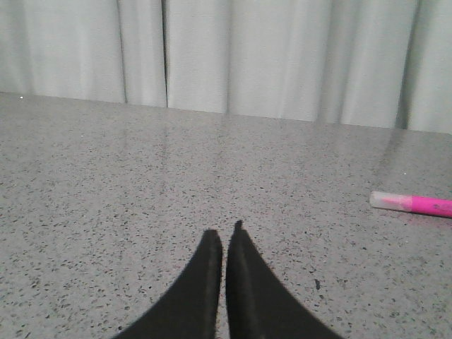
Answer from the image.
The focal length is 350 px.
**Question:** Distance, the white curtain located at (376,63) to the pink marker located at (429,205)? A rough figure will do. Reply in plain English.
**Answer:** Straight-line distance, the white curtain located at (376,63) to the pink marker located at (429,205): 311 mm.

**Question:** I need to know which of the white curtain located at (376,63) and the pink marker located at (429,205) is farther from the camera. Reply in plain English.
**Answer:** Between the white curtain located at (376,63) and the pink marker located at (429,205), the more distant from the lens is the white curtain.

